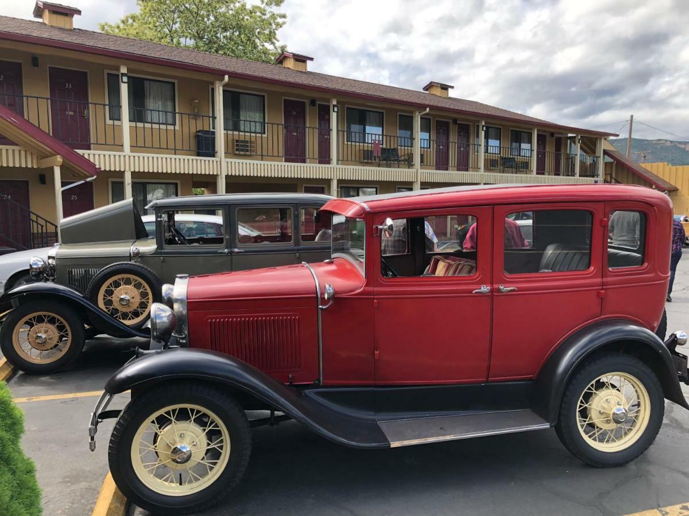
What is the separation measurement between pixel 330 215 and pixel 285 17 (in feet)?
95.0

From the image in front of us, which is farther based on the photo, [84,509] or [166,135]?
[166,135]

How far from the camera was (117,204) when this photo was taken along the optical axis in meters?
6.43

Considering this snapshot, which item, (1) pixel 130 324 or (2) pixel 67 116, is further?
(2) pixel 67 116

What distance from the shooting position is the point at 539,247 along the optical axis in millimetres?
3486

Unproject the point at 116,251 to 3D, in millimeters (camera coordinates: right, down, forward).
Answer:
(-2922, -77, 6066)

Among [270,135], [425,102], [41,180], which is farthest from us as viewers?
[425,102]

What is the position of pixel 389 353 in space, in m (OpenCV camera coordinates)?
(0.31, 0.67, 3.30)

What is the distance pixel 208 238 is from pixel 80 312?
1.72 metres

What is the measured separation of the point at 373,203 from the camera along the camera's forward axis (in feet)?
10.7

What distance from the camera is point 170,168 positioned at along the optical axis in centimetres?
1372

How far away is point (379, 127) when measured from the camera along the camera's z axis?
64.4 ft

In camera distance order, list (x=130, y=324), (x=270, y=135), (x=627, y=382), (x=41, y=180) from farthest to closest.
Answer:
(x=270, y=135) → (x=41, y=180) → (x=130, y=324) → (x=627, y=382)

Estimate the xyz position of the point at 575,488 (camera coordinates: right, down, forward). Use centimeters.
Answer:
(153, 153, 314)

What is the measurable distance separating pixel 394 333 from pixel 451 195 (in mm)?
1033

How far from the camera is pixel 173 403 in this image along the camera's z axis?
2855 millimetres

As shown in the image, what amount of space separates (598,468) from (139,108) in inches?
583

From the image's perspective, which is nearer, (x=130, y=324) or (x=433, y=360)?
(x=433, y=360)

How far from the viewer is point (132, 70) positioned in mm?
13875

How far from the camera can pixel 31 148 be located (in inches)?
404

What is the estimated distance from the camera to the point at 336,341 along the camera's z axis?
10.7 ft

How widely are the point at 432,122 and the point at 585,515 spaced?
19.9 meters

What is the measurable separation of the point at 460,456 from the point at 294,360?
150 centimetres
